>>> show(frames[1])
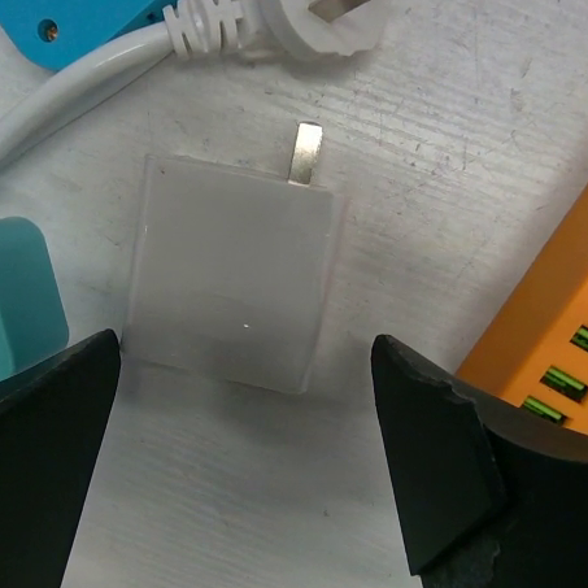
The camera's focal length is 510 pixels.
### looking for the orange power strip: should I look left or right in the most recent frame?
Right

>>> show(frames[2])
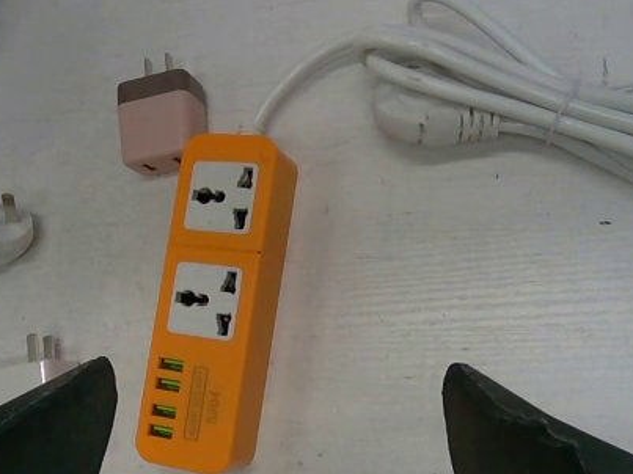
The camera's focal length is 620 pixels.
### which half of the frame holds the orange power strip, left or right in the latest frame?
Left

